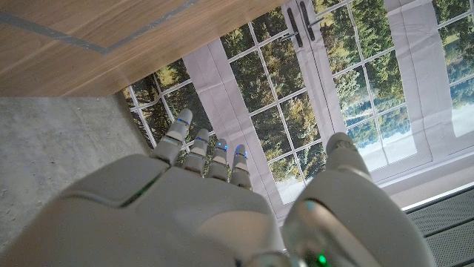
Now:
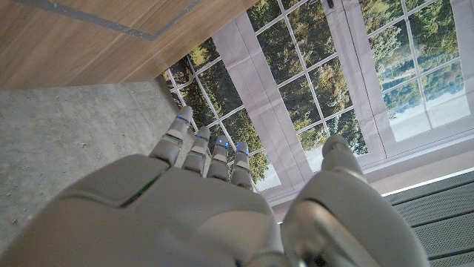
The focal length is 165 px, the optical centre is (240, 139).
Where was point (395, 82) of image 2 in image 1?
[356, 119]
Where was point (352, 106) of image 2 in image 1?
[320, 139]
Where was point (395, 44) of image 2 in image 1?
[355, 86]
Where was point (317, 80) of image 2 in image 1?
[288, 112]
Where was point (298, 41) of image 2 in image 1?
[270, 73]
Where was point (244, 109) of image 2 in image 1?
[214, 135]
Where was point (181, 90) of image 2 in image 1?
[143, 109]
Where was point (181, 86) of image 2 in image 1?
[144, 105]
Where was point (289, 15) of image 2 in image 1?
[262, 48]
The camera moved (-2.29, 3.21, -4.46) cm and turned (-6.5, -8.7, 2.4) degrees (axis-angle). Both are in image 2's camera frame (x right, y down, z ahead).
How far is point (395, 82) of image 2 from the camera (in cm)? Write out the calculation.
In image 1: (356, 119)
Lens distortion: small, but non-square pixels can throw off triangulation
Depth ≈ 60.2 cm
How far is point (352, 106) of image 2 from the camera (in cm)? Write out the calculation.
In image 1: (320, 139)
Lens distortion: small
With the camera's turn undone = (320, 139) rotated by (6.5, 8.7, -2.4) degrees = (354, 115)
Parallax in y = 115 - 106 = 9 px, too small to triangulate
Depth ≈ 64.7 cm
